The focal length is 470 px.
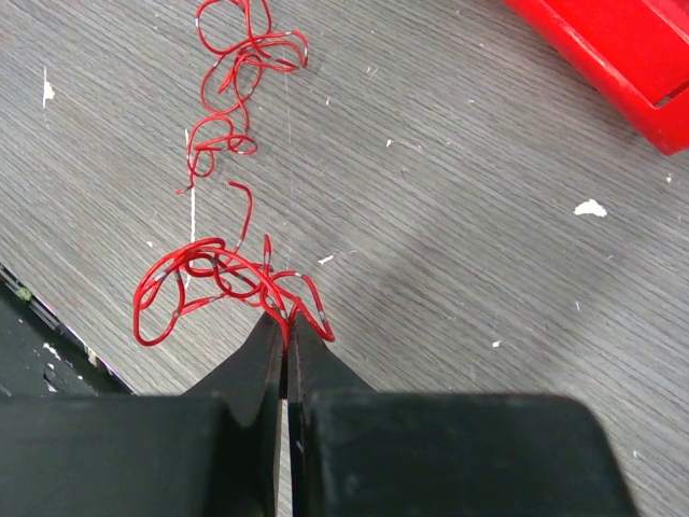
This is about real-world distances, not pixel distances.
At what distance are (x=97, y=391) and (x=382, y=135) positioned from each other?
0.196 m

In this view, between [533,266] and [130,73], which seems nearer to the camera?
[533,266]

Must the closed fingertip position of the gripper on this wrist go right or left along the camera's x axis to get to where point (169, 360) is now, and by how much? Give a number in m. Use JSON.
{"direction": "left", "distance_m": 0.069}

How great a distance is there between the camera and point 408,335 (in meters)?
0.202

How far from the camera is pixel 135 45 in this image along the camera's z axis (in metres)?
0.237

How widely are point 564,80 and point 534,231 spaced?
0.060 meters

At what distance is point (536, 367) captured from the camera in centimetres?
19.2

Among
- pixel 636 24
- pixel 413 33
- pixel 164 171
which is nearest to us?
pixel 636 24

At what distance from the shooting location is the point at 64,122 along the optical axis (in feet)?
0.806

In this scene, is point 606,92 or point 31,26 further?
point 31,26

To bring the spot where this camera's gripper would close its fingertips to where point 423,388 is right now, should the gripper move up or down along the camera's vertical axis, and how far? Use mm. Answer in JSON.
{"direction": "down", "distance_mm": 35}

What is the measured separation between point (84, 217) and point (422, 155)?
18.0 centimetres

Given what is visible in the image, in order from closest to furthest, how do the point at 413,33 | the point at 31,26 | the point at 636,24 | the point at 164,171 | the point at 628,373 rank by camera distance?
the point at 636,24 < the point at 628,373 < the point at 413,33 < the point at 164,171 < the point at 31,26

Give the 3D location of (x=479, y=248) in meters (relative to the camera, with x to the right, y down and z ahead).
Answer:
(0.055, -0.004, 0.198)

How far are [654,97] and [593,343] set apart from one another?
0.089 m

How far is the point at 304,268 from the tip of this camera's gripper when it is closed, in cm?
6.7

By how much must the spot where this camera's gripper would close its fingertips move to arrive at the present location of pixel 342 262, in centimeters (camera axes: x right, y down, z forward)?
(1.8, -1.8, 6.2)

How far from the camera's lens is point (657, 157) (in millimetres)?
186

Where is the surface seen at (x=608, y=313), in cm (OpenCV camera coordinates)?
(9.9, 2.1, 18.7)

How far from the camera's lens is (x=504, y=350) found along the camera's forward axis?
194 millimetres

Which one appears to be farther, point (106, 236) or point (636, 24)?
point (106, 236)

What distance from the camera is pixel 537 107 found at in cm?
19.5

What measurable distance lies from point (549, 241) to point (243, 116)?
14.6 centimetres

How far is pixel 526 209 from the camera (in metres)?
0.195

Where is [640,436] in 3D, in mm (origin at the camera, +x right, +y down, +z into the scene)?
(109, 66, 183)

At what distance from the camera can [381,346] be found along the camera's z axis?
20.5cm
